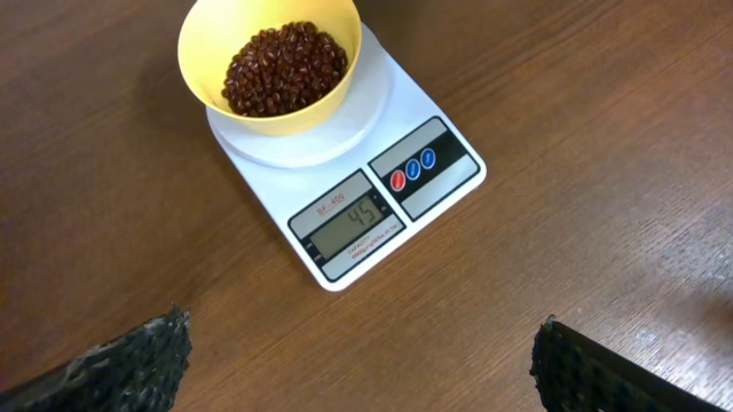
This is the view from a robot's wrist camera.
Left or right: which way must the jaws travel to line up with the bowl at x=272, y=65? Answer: left
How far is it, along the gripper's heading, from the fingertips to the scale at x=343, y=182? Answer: 0.185 meters
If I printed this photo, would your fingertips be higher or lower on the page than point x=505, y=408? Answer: higher
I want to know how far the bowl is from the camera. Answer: 0.273 meters
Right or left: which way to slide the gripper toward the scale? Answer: left
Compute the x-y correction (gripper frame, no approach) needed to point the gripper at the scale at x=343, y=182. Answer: left 0.018 meters / down 0.033 meters
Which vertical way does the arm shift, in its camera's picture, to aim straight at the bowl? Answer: up
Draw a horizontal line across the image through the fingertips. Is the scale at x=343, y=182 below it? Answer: no
